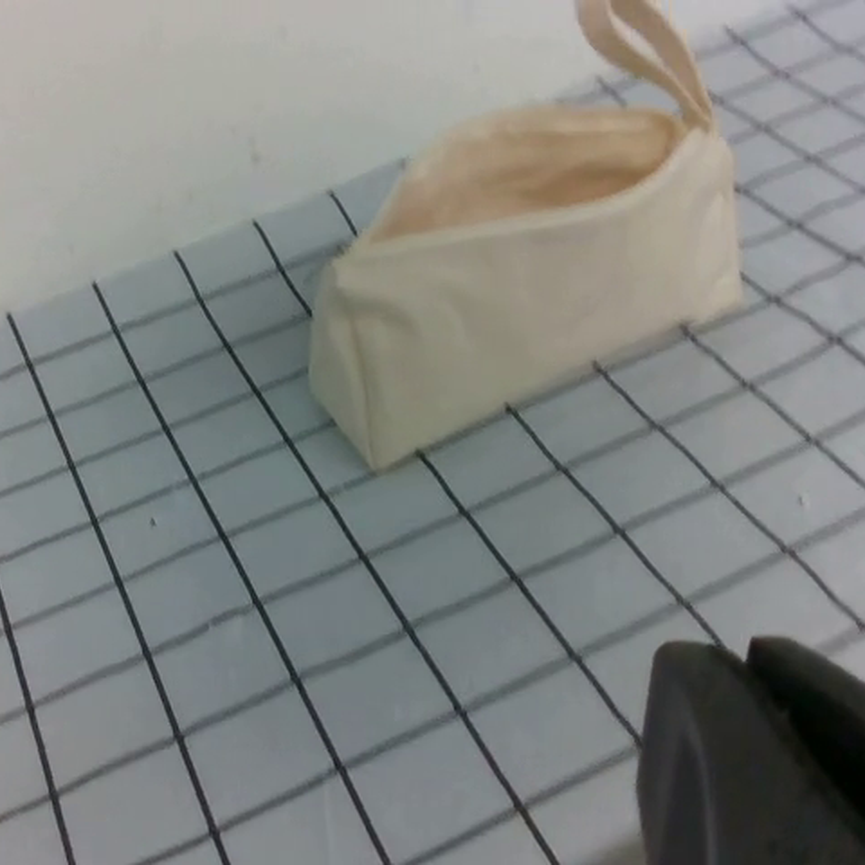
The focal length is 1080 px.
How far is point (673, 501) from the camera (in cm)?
45.7
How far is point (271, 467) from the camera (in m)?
0.503
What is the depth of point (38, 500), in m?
0.510
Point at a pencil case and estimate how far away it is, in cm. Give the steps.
Position in the image: (527, 287)
Opposite edges: (313, 310), (715, 127)
Size in the image = sqrt((715 - 313)**2 + (310 - 127)**2) = 442 px
Actual size ~ 18.6 cm
Distance from the camera = focal length * actual size / size in the image = 1080 * 18.6 / 442 = 45.4 cm
